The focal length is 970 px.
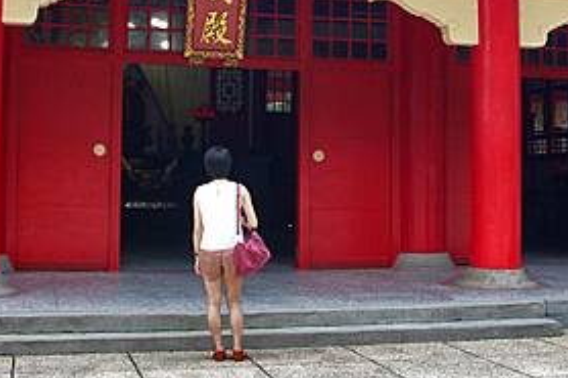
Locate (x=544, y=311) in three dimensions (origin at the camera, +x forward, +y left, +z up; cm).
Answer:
(764, -204, -95)

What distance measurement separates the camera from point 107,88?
30.2 feet

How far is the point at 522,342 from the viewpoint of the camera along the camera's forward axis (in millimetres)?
7141

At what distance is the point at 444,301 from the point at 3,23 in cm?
398

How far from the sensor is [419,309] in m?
7.33

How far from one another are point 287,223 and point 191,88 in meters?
3.89

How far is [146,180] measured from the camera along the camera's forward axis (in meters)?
15.0

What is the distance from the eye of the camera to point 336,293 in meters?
8.04

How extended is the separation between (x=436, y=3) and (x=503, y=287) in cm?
244

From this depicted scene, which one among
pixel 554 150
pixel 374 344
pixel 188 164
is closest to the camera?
pixel 374 344

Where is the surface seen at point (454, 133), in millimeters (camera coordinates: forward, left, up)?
(9981, -1771, 574)

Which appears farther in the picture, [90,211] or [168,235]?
[168,235]

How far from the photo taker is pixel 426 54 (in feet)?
32.1

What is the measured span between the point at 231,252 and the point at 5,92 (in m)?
3.76

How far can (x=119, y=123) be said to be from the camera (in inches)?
363

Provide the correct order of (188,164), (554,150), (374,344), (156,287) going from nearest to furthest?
1. (374,344)
2. (156,287)
3. (554,150)
4. (188,164)

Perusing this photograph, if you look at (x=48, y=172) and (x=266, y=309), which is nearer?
(x=266, y=309)

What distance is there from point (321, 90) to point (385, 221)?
147 centimetres

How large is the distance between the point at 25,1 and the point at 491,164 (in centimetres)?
397

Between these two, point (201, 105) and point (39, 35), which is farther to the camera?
point (201, 105)

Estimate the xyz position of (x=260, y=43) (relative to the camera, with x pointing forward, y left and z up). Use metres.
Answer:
(9.57, 0.23, 1.45)

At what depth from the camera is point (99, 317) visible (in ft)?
22.2

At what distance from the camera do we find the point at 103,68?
918 cm
